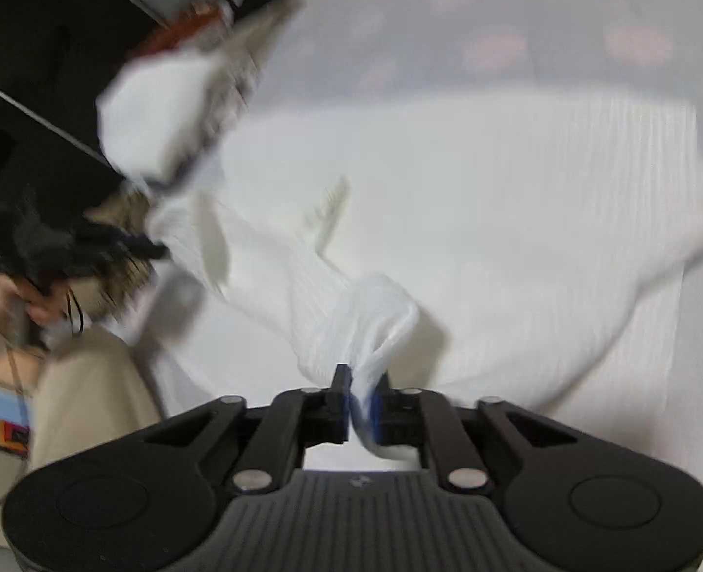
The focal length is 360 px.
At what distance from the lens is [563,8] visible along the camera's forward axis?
296mm

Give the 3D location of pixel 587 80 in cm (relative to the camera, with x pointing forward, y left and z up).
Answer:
(25.6, -22.6, 19.7)

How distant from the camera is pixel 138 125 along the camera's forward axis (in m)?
0.571

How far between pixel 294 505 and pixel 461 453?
34 millimetres

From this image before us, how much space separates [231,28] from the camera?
0.829 meters

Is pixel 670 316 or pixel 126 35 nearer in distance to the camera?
pixel 670 316

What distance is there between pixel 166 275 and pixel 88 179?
1.420 metres

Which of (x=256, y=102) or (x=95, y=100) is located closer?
(x=256, y=102)

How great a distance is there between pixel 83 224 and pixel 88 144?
1613 millimetres

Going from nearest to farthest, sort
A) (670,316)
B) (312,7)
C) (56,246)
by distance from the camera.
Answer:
(670,316), (56,246), (312,7)

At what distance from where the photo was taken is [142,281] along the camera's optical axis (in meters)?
0.572

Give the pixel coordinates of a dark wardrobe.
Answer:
[30,54]

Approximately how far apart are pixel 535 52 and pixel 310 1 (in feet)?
2.403

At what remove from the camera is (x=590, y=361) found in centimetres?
18.6

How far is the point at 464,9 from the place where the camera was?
0.393 metres

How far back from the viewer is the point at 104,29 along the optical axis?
123.8 cm

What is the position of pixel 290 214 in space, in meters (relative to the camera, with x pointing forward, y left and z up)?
(0.383, 0.065, 0.076)

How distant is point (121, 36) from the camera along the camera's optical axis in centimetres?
133.5
